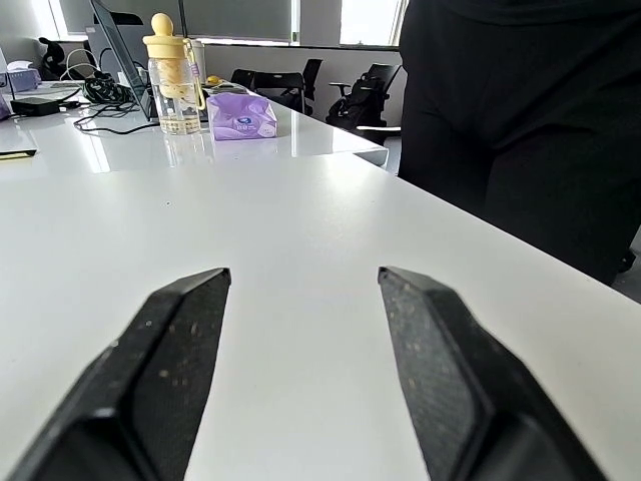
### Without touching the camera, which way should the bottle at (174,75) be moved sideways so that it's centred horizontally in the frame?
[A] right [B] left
A

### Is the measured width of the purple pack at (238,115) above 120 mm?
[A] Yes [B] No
B

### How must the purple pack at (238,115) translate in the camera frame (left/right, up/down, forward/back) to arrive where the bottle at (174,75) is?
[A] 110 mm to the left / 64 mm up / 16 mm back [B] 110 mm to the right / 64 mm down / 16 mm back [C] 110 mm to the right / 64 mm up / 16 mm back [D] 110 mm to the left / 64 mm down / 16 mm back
A

